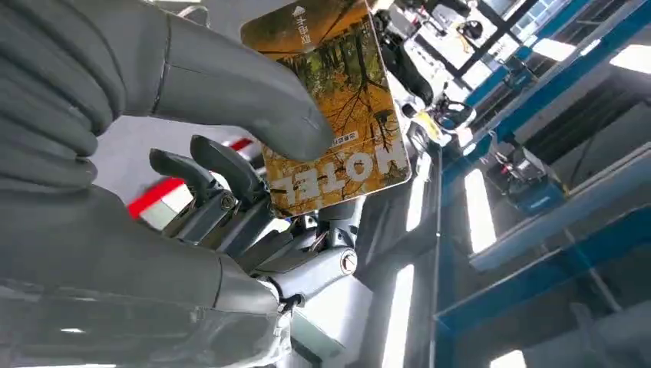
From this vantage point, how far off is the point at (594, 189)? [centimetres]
194.9
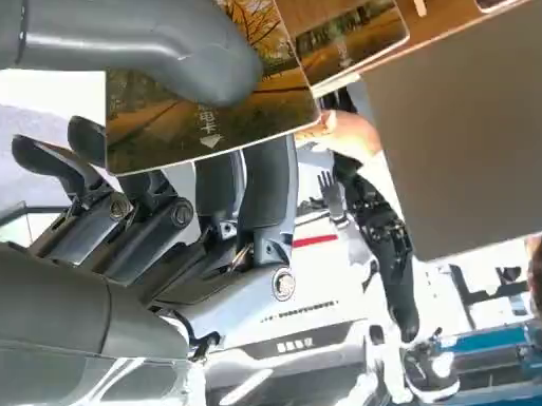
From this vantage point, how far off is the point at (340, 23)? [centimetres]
20.1
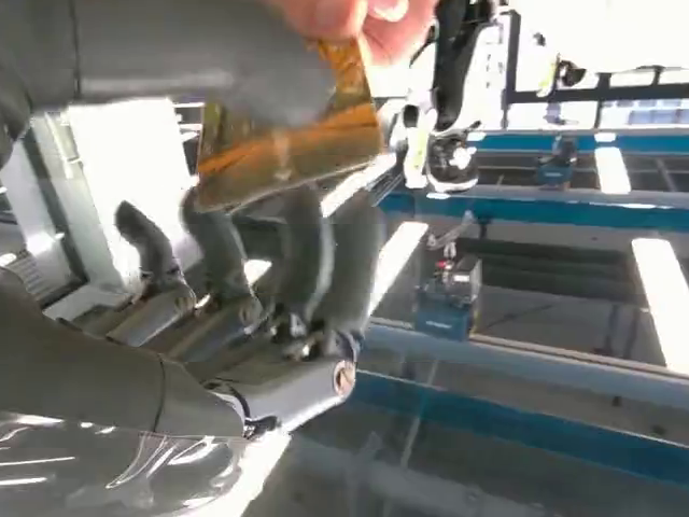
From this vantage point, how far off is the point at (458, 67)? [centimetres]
169.5
